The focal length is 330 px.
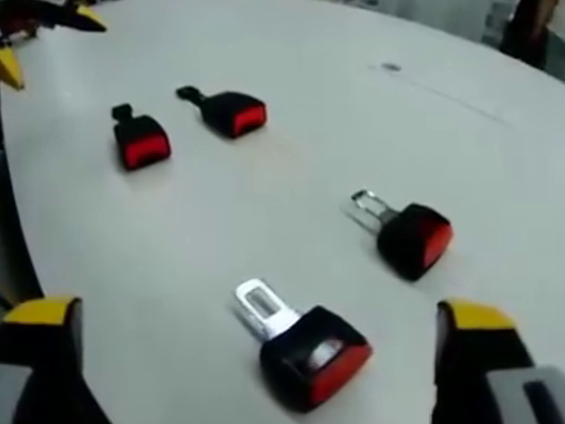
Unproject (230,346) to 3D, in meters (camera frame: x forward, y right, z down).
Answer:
(0.185, -0.030, 0.084)

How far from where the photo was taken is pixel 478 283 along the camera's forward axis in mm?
225

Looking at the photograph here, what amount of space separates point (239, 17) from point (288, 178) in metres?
0.746

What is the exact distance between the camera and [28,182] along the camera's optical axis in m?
0.266

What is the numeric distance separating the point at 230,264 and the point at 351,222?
10.6 cm

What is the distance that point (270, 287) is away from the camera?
0.216 m

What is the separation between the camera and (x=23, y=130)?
339mm

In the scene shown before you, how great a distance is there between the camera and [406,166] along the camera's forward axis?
0.330 meters

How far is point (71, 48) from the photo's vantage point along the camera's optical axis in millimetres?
638

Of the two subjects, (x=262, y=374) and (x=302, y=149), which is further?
(x=302, y=149)

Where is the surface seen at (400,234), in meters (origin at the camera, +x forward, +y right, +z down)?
(0.220, 0.084, 0.018)

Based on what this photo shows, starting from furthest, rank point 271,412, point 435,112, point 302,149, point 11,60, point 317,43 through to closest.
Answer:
point 317,43 > point 435,112 > point 302,149 > point 11,60 > point 271,412

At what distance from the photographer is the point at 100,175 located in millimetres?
286

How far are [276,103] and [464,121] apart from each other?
293 millimetres

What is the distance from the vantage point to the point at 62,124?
352 mm

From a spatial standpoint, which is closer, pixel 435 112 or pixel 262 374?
pixel 262 374

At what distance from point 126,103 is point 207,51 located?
0.821ft

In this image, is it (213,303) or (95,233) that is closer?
(213,303)

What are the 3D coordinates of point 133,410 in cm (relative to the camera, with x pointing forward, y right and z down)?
(14.6, -7.9, 11.9)

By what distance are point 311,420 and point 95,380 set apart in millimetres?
128

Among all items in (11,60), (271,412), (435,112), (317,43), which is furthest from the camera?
(317,43)

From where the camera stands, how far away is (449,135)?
39.0 centimetres

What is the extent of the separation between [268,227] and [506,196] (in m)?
0.274
